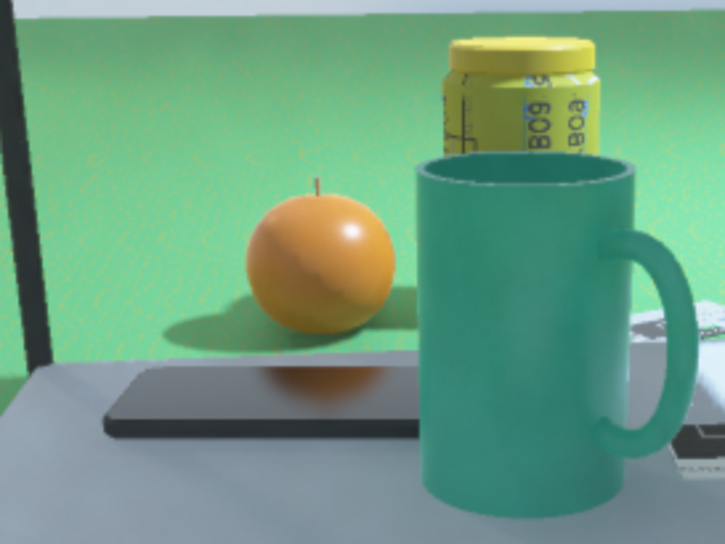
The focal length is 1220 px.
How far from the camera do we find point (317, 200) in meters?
0.635

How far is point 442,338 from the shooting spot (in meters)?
0.406

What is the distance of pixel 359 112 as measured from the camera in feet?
5.342

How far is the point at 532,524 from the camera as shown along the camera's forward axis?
0.401m
